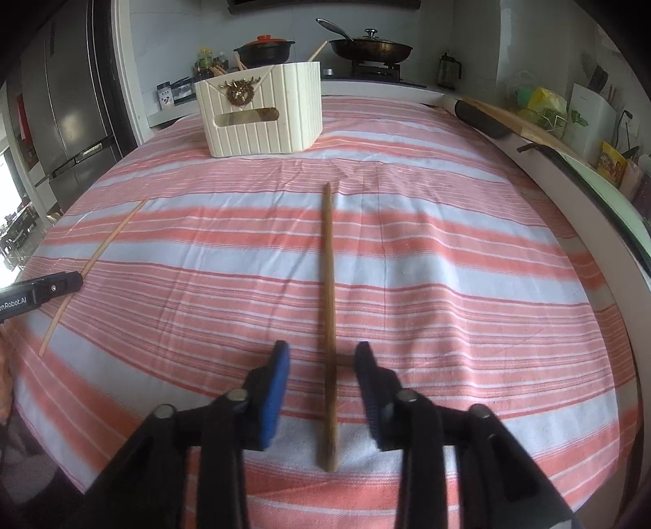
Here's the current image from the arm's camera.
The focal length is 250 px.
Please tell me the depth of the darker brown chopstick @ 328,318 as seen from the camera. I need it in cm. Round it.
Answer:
Around 14 cm.
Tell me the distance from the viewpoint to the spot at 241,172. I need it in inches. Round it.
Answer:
The spot at 241,172 sits about 11 in away.
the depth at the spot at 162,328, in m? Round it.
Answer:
The depth is 0.14 m.
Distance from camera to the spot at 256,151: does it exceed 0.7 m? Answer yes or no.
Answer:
no
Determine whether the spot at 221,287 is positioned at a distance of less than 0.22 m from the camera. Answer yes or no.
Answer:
yes
